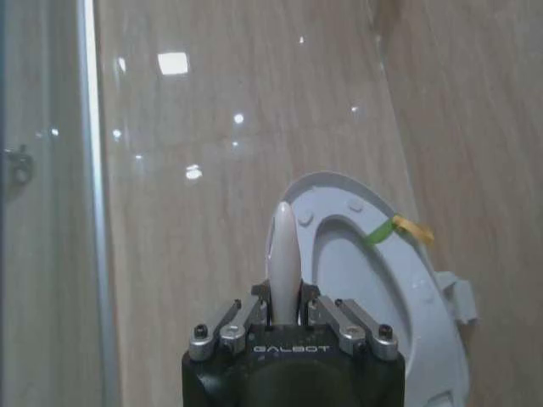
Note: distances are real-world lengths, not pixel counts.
[request] Find the distance between the spot at 356,317 and the spot at 511,309.
[reply] I get 88.1 centimetres.
[request] what's the real distance the spot at 130,174 to the spot at 461,63
[reply] It comes to 106.1 centimetres.
[request] Which sits closer to the camera, the toilet brush seen at 283,254 or the spot at 74,45, in this frame?
[reply] It's the toilet brush seen at 283,254.
[request] What depth would a depth sensor at the camera report for the spot at 122,211?
[reply] 87.3 centimetres from the camera.
